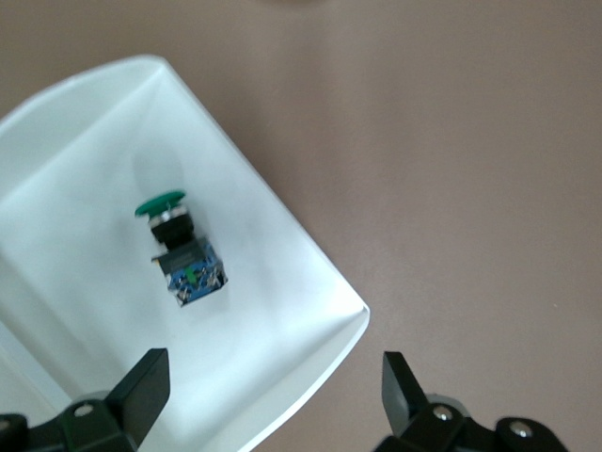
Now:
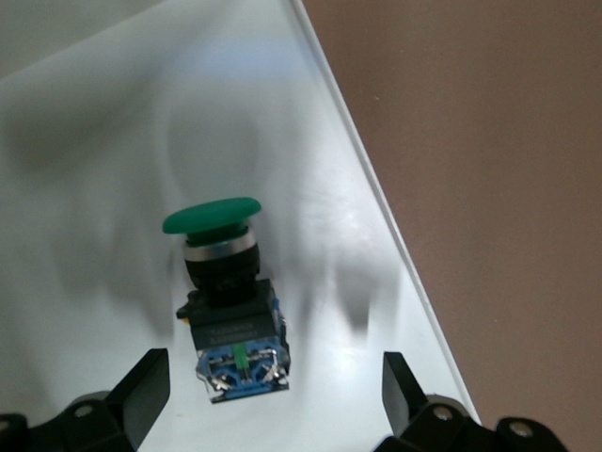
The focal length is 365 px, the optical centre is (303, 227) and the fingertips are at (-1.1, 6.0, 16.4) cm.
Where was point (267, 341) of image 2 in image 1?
[202, 262]
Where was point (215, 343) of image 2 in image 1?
[174, 269]
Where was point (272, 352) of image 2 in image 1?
[206, 270]
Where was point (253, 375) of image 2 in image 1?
[200, 284]
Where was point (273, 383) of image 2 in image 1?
[212, 288]
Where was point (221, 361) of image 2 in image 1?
[180, 280]
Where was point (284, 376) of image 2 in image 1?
[217, 282]
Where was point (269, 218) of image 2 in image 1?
[198, 203]
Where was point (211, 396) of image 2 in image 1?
[180, 304]
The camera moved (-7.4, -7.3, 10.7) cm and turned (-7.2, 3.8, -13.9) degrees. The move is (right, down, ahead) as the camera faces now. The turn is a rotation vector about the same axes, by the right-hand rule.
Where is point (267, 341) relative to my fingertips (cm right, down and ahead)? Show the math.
Same point in image 1: (202, 262)
Lens distortion: small
Without the rotation = (202, 262) rotated by (7.2, -3.8, 13.9) degrees = (176, 188)
Parallax in y = 188 − 341 = -153 px
Pixels from centre = 188 − 227 = -39 px
Depth = (focal length × move down − pixels from centre × move ahead) ÷ parallax = (365 × (-7.3) − (-39) × 10.7) ÷ (-153) = (-2664.5 − (-417.3)) ÷ (-153) = -2247.2 ÷ (-153) = 14.7 cm
Right of the camera = (x − centre x) × depth ÷ focal length = (267 − 303) × 14.7 ÷ 365 = -1.4 cm
Down from the camera = (y − centre y) × depth ÷ focal length = (341 − 227) × 14.7 ÷ 365 = 4.6 cm
Offset = (right, down, depth) − fingertips = (-1.4, 4.6, 14.7) − (-1.1, 6.0, 16.4) = (-0.3, -1.4, -1.7) cm
Between the fingers? maybe
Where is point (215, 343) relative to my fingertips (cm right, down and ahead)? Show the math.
Same point in image 1: (174, 269)
Lens distortion: small
Without the rotation = (174, 269) rotated by (7.2, -3.8, 13.9) degrees = (145, 188)
Parallax in y = 188 − 343 = -155 px
Pixels from centre = 188 − 227 = -39 px
Depth = (focal length × move down − pixels from centre × move ahead) ÷ parallax = (365 × (-7.3) − (-39) × 10.7) ÷ (-155) = (-2664.5 − (-417.3)) ÷ (-155) = -2247.2 ÷ (-155) = 14.5 cm
Right of the camera = (x − centre x) × depth ÷ focal length = (215 − 303) × 14.5 ÷ 365 = -3.5 cm
Down from the camera = (y − centre y) × depth ÷ focal length = (343 − 227) × 14.5 ÷ 365 = 4.6 cm
Offset = (right, down, depth) − fingertips = (-3.5, 4.6, 14.5) − (-1.1, 6.0, 16.4) = (-2.4, -1.4, -1.9) cm
Between the fingers? maybe
